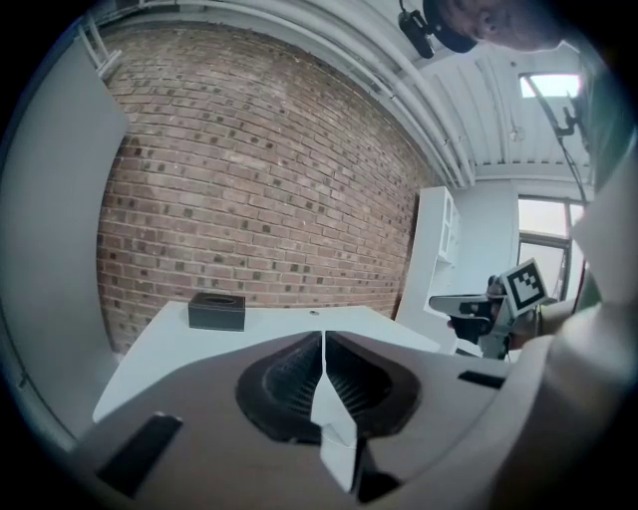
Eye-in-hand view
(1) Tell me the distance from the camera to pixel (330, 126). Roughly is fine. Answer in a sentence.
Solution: The camera is separated from pixel (330, 126) by 31 inches.
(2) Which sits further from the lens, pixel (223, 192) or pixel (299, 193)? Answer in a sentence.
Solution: Of the pair pixel (299, 193) and pixel (223, 192), the one farther out is pixel (299, 193).
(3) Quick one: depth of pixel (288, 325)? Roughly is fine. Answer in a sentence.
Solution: Seen from the camera, pixel (288, 325) lies at a depth of 25 inches.
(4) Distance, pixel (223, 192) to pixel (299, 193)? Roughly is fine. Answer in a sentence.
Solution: The real-world distance between pixel (223, 192) and pixel (299, 193) is approximately 15 inches.
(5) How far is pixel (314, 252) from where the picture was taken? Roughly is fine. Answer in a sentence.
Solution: Pixel (314, 252) sits 34 inches from the camera.
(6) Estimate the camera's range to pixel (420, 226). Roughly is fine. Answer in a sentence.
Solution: Measured from the camera, pixel (420, 226) is 50 inches away.
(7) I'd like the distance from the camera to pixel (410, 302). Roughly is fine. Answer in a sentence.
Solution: The image puts pixel (410, 302) at a depth of 49 inches.
